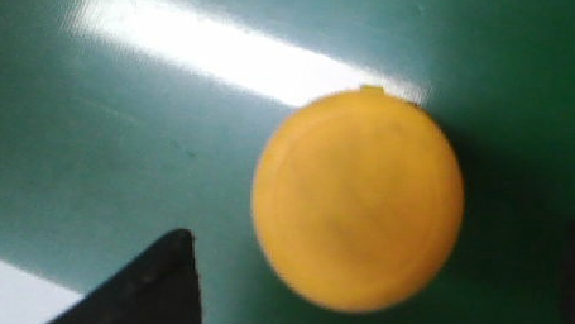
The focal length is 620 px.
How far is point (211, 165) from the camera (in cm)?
18.4
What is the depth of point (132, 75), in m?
0.19
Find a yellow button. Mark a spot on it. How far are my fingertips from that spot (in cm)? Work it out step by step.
Where the fingertips would meet: pixel (392, 274), depth ≈ 11.7 cm
Yellow button: pixel (359, 196), depth ≈ 13.0 cm
Ahead = object depth − fingertip depth = 13.0 − 11.7 = 1.3 cm
Right of the fingertips ≈ -0.6 cm
Down from the fingertips ≈ -1.2 cm
Straight-line distance = √(ahead² + right² + down²) = √(1.3² + (-0.6)² + (-1.2)²) = 1.9 cm
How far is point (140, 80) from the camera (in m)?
0.19
